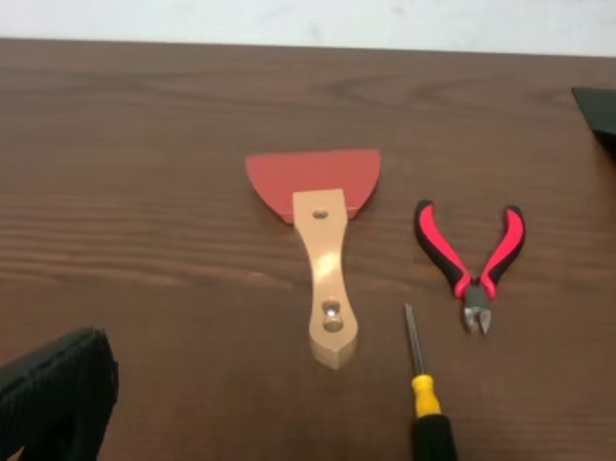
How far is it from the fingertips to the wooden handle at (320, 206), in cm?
It measures 27.2 centimeters.
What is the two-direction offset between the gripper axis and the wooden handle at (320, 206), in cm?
The gripper should go 4.6 centimeters left and 11.1 centimeters down.
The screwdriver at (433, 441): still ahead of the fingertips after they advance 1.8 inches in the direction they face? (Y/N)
Y
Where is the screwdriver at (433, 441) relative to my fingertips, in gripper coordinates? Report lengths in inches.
In the end effector's own frame, reaching the screwdriver at (433, 441) takes a move of 0.8 inches right, 5.5 inches down and 3.6 inches forward.
